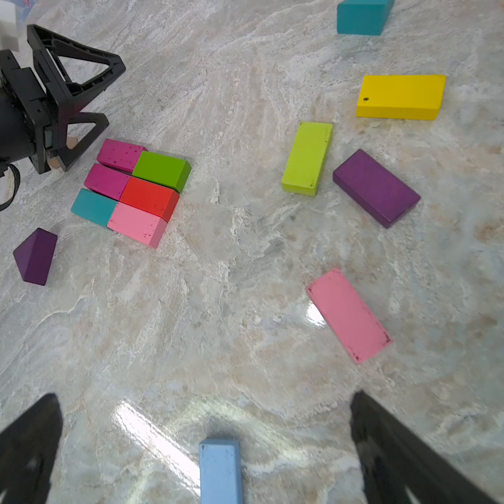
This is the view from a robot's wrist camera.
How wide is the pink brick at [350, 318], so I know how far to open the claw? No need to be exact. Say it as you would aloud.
three centimetres
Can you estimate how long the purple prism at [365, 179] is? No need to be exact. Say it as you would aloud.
six centimetres
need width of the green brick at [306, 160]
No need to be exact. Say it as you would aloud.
three centimetres
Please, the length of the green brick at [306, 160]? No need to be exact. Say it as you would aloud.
six centimetres
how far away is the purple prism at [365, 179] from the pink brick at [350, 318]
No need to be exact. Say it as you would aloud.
ten centimetres
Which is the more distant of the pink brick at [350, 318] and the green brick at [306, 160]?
the green brick
